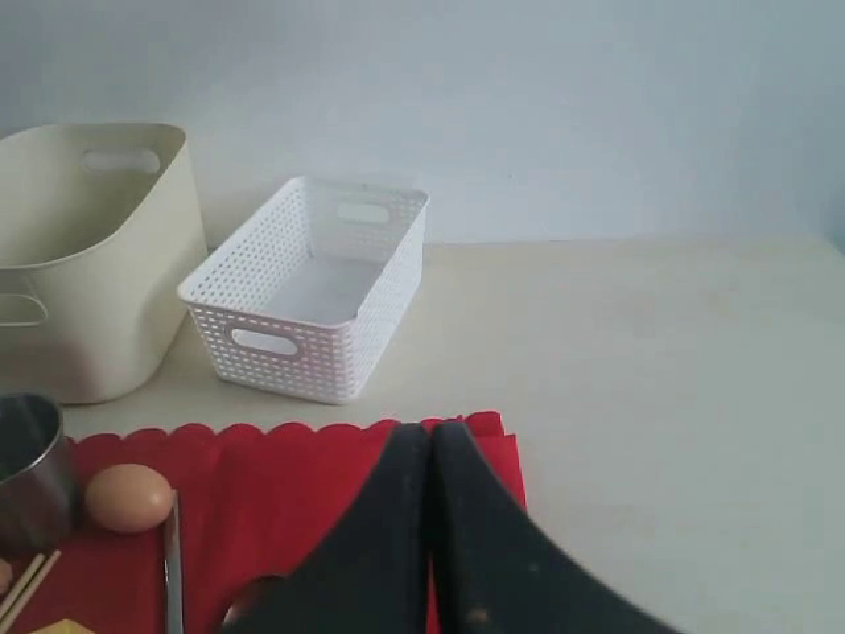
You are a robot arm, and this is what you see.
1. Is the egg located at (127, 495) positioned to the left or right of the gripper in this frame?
left
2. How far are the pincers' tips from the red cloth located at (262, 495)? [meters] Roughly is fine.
0.36
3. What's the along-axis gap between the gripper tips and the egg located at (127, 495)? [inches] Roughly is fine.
10
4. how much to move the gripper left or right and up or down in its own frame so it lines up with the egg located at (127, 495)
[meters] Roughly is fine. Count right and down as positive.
[-0.18, 0.19]
